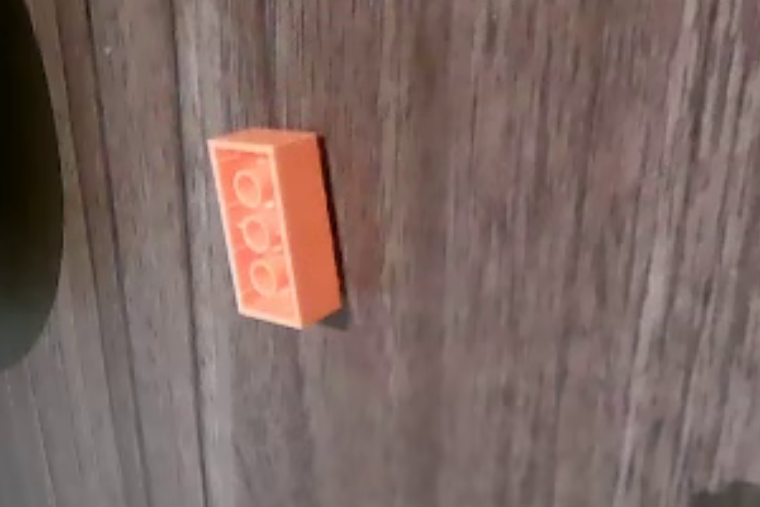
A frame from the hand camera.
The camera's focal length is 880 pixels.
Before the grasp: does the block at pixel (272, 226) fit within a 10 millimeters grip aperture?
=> no
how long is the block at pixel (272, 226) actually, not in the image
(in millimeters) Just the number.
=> 37
